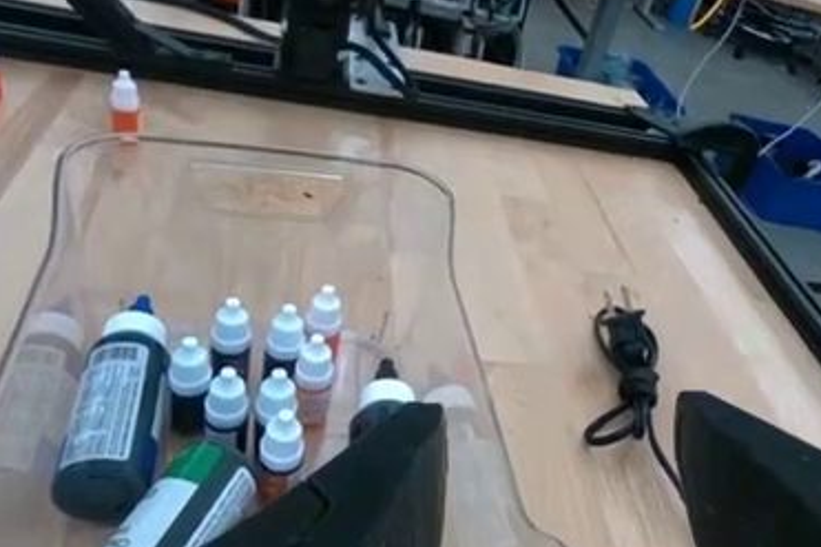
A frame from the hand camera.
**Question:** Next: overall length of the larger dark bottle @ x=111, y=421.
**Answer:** ~95 millimeters

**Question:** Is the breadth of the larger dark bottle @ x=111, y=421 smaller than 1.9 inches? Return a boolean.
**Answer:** True

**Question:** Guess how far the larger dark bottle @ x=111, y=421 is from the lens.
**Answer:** ~279 millimeters

